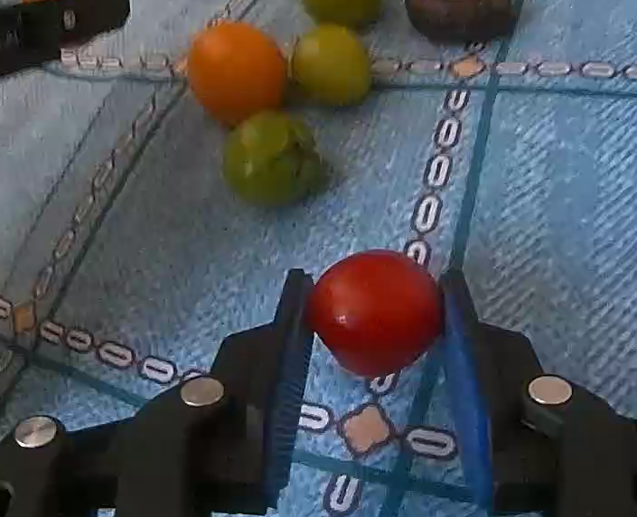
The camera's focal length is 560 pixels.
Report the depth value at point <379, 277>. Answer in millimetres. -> 112 mm.
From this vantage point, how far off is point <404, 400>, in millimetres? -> 134 mm.
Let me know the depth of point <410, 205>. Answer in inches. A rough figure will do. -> 6 in.
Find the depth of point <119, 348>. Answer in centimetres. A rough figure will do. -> 16 cm.
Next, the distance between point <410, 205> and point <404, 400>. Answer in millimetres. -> 59 mm.
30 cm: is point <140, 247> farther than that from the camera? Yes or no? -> No.
